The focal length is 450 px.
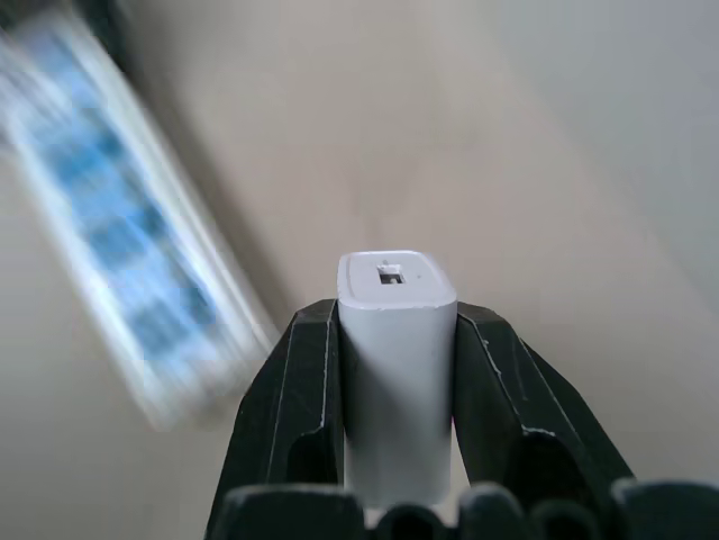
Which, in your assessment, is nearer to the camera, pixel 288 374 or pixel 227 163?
pixel 288 374

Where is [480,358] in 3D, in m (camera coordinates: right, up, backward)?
(0.021, -0.014, -0.072)

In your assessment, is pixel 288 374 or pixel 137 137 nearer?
pixel 288 374

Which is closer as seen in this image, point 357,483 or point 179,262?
point 357,483

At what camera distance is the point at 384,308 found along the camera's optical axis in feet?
0.25

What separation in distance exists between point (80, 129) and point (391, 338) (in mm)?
195

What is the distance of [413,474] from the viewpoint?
87 millimetres

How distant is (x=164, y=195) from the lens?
19.6cm

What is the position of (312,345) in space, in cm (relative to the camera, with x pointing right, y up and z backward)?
(-0.7, -1.3, -7.3)

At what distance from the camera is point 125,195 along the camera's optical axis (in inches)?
7.63

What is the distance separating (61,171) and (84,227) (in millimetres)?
30

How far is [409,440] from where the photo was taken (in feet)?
0.28

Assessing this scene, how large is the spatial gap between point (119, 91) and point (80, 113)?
20 millimetres

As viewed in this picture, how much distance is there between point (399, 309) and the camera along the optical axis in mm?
76

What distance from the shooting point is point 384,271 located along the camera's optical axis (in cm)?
9.6

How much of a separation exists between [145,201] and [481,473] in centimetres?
17.7

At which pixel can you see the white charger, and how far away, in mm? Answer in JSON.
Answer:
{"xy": [396, 339], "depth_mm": 77}

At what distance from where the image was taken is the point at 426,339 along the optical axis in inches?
3.08
